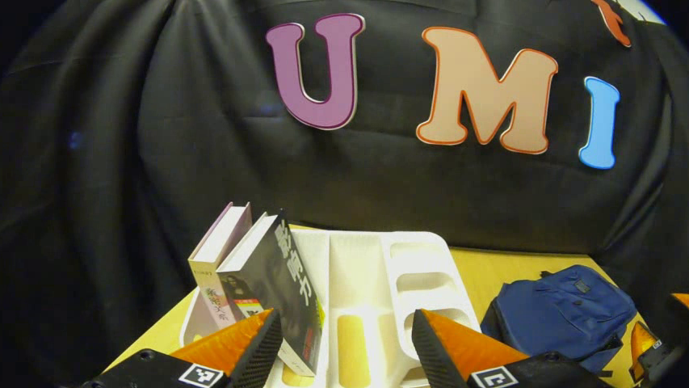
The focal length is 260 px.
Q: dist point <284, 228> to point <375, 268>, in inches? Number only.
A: 6.7
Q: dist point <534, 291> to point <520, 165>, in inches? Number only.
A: 12.6
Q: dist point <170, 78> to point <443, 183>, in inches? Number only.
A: 30.8
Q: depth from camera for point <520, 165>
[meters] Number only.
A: 0.494
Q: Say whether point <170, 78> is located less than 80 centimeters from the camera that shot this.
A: yes
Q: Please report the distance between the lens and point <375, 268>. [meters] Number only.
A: 0.409
